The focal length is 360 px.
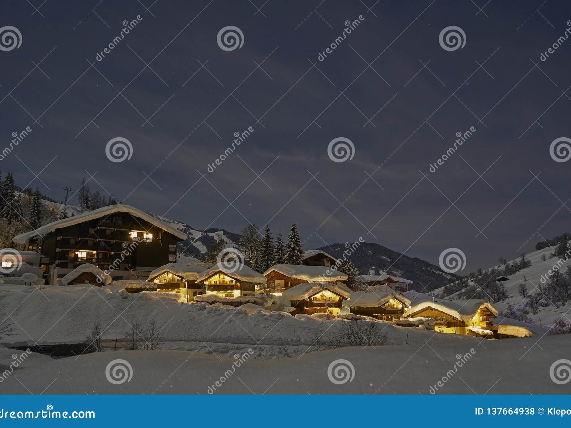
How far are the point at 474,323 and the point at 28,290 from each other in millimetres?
45797

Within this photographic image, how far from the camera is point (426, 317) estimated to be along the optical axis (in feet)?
131

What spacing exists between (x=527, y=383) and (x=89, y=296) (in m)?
36.0

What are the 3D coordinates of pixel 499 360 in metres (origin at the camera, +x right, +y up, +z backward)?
(5.45, -3.75, -9.12)

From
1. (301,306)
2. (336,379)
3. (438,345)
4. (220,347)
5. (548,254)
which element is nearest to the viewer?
(336,379)

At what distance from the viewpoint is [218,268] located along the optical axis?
44.4 metres

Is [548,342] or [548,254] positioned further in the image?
[548,254]

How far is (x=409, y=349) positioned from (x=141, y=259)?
1978 inches

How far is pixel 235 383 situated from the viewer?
855cm

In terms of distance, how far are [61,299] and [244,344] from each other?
60.0ft

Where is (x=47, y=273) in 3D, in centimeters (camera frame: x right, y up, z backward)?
(-3282, -825, -4952)

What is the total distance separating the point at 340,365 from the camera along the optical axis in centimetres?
917

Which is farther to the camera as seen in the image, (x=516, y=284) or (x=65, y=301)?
(x=516, y=284)

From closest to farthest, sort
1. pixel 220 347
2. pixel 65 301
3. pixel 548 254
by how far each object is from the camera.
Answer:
pixel 220 347
pixel 65 301
pixel 548 254

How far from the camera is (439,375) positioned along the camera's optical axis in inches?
335

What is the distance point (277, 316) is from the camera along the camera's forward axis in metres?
33.8

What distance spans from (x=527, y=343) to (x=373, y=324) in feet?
33.0

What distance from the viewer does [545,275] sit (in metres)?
51.9

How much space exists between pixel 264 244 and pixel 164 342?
39.2 m

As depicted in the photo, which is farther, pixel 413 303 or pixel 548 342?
pixel 413 303

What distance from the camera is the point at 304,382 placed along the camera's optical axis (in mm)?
8576

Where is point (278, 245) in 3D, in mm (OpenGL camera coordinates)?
(-1338, -5643, -64687)

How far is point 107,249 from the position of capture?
5172 cm
